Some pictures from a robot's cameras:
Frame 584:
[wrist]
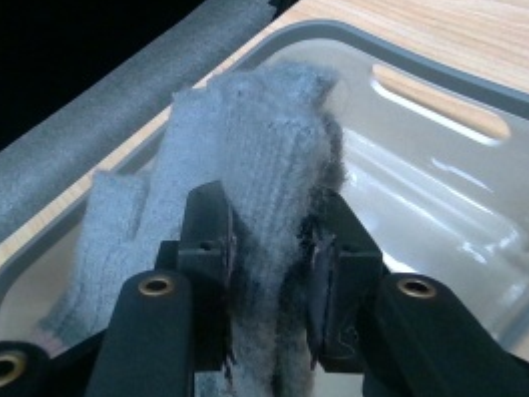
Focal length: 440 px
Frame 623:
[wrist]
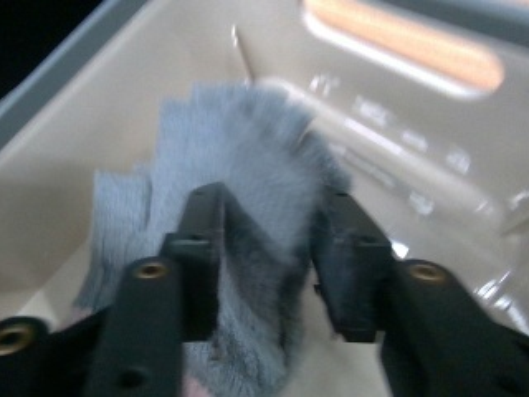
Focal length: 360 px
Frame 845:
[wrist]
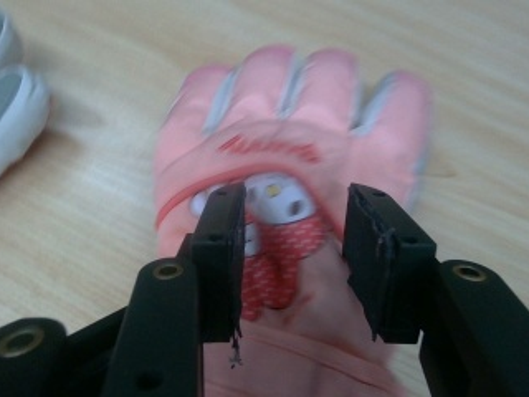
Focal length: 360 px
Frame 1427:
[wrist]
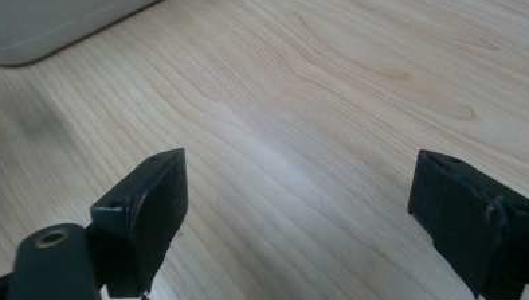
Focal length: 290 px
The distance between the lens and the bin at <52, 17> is 19 centimeters.
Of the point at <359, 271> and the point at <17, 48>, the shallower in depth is the point at <359, 271>.
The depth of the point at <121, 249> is 6 centimeters.
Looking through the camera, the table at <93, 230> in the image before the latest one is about 15 centimeters away.
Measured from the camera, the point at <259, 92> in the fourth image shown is 17 centimeters away.
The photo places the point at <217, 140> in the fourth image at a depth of 16 centimeters.
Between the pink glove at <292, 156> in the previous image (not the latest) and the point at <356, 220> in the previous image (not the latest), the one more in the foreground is the point at <356, 220> in the previous image (not the latest).
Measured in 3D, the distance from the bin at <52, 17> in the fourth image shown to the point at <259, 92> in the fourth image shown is 14 centimeters.
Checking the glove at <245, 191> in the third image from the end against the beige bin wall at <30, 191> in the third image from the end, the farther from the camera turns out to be the beige bin wall.
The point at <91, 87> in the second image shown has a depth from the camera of 16 centimeters.
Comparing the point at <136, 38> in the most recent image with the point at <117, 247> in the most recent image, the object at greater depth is the point at <136, 38> in the most recent image.
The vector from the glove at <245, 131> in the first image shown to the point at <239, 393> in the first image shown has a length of 6 centimeters.
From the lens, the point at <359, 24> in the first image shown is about 39 centimeters away.
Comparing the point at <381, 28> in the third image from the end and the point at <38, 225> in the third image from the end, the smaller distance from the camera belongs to the point at <381, 28> in the third image from the end.
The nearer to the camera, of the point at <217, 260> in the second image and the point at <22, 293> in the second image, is the point at <217, 260> in the second image.
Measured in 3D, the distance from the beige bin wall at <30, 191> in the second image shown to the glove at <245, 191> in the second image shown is 12 centimeters.
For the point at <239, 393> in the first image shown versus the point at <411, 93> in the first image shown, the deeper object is the point at <411, 93> in the first image shown.
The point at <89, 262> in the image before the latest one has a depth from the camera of 14 centimeters.
